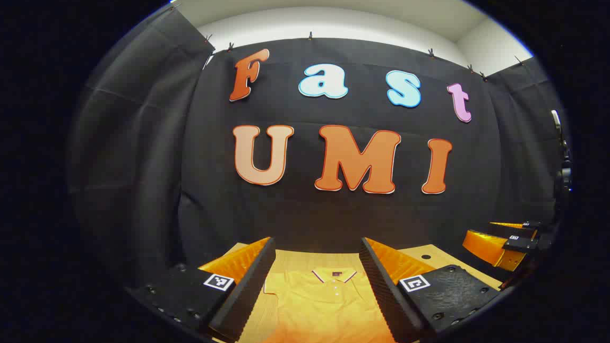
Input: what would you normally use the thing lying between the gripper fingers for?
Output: It's a garment, worn on the upper body.
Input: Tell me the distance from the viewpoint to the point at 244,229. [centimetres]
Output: Roughly 82.6 cm.
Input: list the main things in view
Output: gripper fingers, polo shirt, table, black curtain, wall letters, square markers
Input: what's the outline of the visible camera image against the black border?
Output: roughly circular, cut off top and bottom
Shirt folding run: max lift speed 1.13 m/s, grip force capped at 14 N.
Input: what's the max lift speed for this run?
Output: 1.13 m/s
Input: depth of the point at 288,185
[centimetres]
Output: Roughly 78.6 cm.
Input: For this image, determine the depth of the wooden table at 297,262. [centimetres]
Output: Roughly 69.6 cm.
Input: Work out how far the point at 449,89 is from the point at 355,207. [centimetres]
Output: Roughly 102.3 cm.
